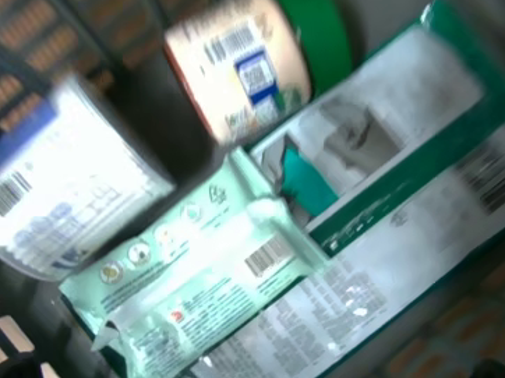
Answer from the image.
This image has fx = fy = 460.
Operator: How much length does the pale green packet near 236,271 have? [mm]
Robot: approx. 123 mm
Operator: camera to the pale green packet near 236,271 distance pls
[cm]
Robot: approx. 25.1 cm
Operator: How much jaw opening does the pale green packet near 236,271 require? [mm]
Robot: approx. 50 mm
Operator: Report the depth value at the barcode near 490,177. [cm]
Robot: approx. 26.8 cm
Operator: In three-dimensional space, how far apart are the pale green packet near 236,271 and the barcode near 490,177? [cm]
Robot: approx. 16.0 cm
